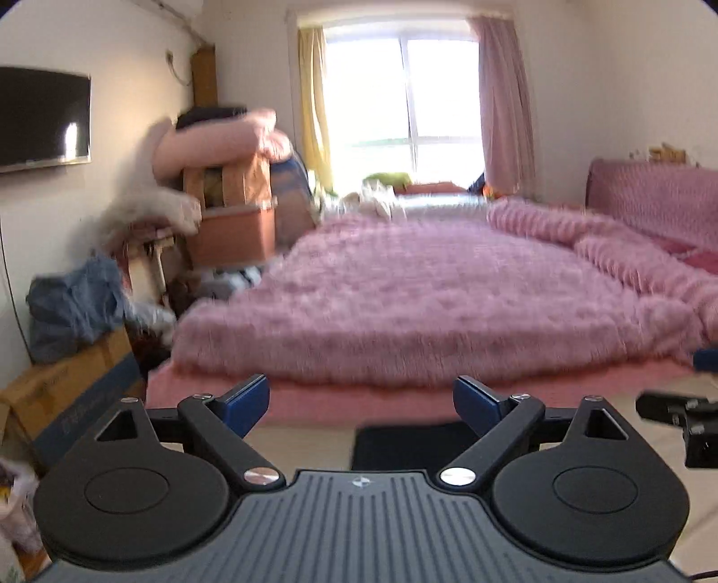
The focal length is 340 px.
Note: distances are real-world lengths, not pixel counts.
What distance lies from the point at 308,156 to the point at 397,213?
0.76 m

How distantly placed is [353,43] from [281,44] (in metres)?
0.59

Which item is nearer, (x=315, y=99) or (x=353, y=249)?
(x=353, y=249)

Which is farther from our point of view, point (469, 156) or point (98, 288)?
point (469, 156)

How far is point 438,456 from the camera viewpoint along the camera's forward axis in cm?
39.4

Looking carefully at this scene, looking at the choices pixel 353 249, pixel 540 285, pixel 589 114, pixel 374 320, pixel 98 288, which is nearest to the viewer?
pixel 374 320

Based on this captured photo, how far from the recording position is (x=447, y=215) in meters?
2.19

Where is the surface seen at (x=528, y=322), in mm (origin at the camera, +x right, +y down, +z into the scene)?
(319, 46, 577)

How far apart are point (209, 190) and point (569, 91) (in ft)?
8.70

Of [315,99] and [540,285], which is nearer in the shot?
[540,285]

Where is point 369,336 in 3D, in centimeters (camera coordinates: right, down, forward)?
(1.4, 6.7, 58.4)

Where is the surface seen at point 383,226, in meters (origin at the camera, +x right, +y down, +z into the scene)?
(0.132, -0.437, 1.987)

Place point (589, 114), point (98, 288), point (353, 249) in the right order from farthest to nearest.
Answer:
point (589, 114) > point (353, 249) > point (98, 288)

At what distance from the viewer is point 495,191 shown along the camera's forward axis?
2.20 meters

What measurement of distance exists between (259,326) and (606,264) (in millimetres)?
1155

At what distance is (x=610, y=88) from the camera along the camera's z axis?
167.8 cm

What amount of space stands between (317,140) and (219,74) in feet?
3.43

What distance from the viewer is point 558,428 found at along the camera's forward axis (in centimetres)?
8.4

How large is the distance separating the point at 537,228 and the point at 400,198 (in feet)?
3.80

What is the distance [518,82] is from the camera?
6.057 feet

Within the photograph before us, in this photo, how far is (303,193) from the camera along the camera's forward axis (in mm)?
2198

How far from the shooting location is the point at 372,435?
0.45 m

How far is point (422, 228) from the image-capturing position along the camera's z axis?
1.88 metres
